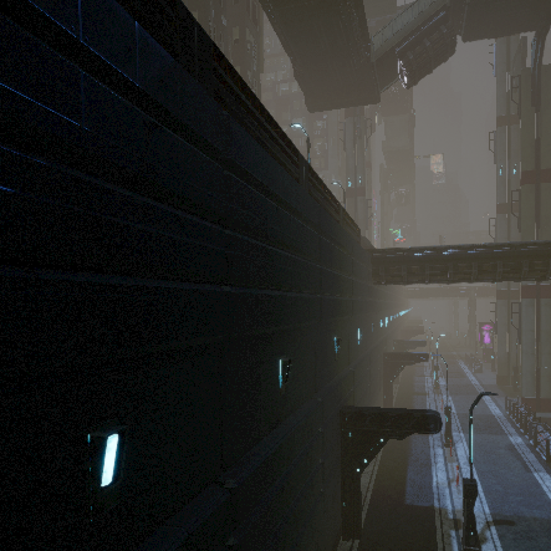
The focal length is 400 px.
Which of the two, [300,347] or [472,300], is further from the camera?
[472,300]

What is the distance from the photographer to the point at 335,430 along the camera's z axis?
1333cm

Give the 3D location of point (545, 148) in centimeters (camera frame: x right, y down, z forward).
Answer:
(2110, -984, 3019)

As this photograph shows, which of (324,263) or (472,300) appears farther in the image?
(472,300)

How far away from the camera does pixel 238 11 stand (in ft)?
110

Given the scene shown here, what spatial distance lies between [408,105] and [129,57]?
70971mm

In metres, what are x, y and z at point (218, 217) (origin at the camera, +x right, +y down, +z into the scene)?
(-0.84, -0.86, 6.35)

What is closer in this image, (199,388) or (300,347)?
(199,388)

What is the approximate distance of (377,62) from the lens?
30.3m

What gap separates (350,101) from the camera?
34.0 meters

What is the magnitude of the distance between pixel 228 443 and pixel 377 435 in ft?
29.2

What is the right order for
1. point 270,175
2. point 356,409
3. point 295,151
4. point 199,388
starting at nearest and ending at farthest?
1. point 199,388
2. point 270,175
3. point 295,151
4. point 356,409

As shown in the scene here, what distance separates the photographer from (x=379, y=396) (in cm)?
3020

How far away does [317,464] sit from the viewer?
1132 cm

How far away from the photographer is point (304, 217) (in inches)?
422

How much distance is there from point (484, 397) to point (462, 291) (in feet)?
136

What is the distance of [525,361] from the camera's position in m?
29.3

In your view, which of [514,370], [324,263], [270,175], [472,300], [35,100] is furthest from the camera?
[472,300]

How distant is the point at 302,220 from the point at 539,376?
28.4m

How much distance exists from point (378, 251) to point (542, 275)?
31.0ft

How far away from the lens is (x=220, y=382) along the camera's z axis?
644 cm

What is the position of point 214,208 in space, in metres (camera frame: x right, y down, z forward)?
(-0.86, -0.95, 6.12)

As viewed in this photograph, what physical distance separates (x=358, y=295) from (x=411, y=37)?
2122 cm
